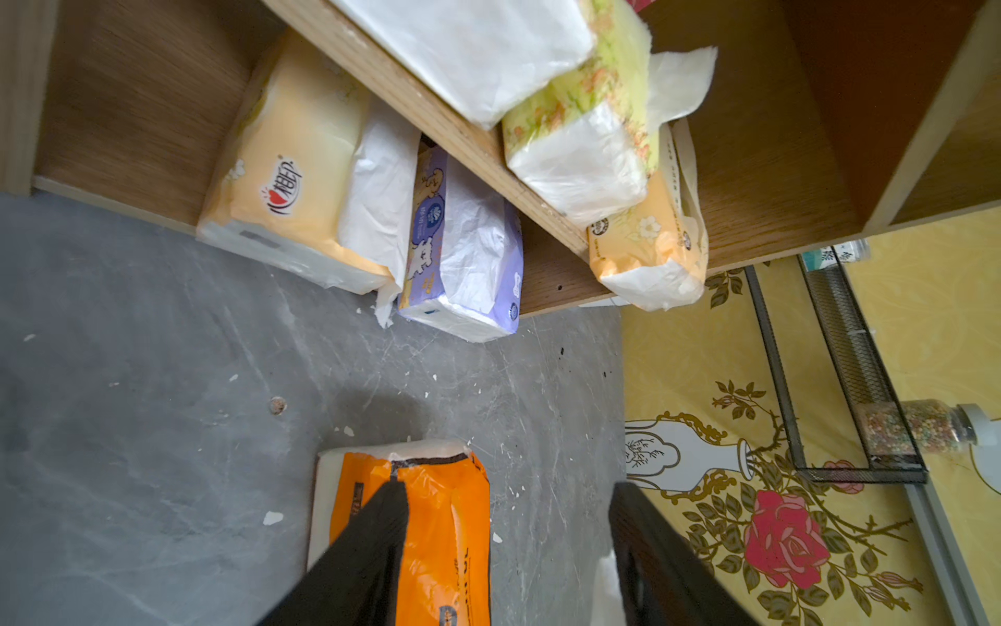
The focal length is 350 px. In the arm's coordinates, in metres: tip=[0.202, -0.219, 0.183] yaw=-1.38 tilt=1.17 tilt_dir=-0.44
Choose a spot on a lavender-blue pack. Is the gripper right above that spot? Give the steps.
Lavender-blue pack: pixel (460, 294)
Where the gripper would land: (238, 475)
Error right in the image ~ 0.076 m
Error up in the image ~ 0.105 m
Image right, in the arm's axes = (cos(yaw), sin(yaw)) = (cos(-1.38), sin(-1.38)) = (0.190, -0.982)
Image up, in the arm's axes = (-sin(yaw), cos(yaw)) = (0.982, 0.190)
Move = error right * image right + error up * image up = 0.076 * (0.190, -0.982) + 0.105 * (0.982, 0.190) = (0.118, -0.055) m
Target = tip + move = (0.202, -0.219) + (0.118, -0.055) = (0.320, -0.274) m
Distance to move = sqrt(0.118**2 + (-0.055)**2) = 0.130 m
Lined up (within 0.02 m)? 0.130 >= 0.02, so no
